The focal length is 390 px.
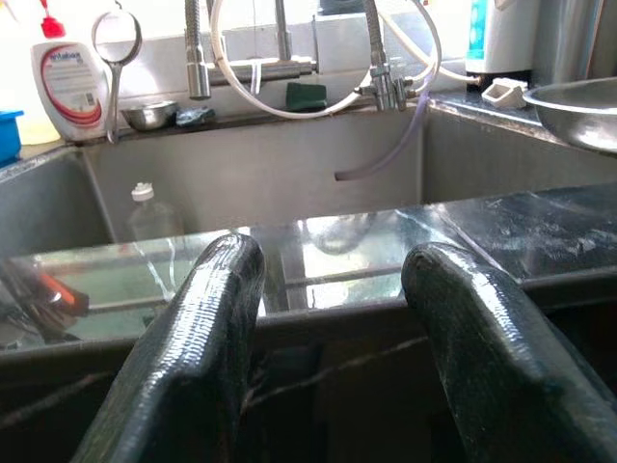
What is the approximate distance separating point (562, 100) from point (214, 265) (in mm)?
363

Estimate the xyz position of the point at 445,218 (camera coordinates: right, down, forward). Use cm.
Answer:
(6.9, -0.6, 20.0)

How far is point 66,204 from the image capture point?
50.9 centimetres

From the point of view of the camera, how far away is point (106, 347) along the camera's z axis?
13.2 cm

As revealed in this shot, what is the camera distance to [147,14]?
0.580 meters

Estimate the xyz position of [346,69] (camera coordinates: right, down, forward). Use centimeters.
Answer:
(5.5, -24.7, 60.4)

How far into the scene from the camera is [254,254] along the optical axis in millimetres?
97

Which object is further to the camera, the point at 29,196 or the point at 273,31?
the point at 273,31

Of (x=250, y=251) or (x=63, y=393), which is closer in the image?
(x=250, y=251)

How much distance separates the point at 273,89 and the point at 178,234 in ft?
0.849

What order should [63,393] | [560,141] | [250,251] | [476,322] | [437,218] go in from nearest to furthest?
[476,322] < [250,251] < [63,393] < [437,218] < [560,141]

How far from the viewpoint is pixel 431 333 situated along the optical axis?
9.0cm

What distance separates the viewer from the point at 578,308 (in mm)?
143

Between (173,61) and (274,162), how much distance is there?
0.697 feet

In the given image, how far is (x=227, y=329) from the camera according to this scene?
0.212 feet

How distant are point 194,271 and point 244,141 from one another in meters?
0.517

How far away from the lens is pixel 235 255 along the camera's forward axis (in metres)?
0.087

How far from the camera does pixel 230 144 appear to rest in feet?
1.883

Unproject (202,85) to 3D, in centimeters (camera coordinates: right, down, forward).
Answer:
(-11.1, -14.7, 39.9)

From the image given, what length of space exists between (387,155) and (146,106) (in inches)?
14.37

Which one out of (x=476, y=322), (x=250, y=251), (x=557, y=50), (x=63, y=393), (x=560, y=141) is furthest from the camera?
(x=557, y=50)

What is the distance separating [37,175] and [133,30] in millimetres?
249

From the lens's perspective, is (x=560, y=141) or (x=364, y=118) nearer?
(x=560, y=141)
